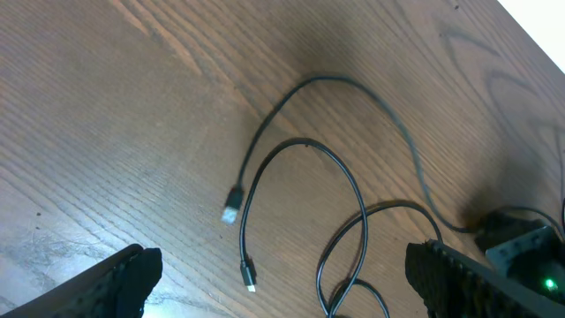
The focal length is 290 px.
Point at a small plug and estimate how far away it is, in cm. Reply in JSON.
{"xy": [234, 200], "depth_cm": 29.2}
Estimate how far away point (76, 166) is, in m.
0.26
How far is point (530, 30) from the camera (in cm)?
41.5
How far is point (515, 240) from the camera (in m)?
0.29
